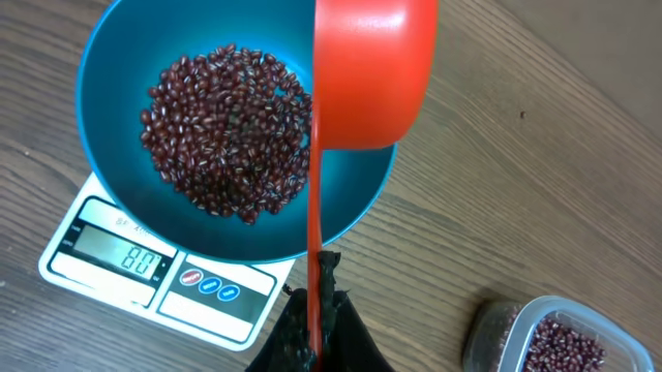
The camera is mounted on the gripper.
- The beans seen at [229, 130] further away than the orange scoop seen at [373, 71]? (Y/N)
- Y
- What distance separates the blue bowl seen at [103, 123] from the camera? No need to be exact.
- approx. 7 in
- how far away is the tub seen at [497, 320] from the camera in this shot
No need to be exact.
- approx. 12 in
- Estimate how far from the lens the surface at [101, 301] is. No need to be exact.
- approx. 9 in
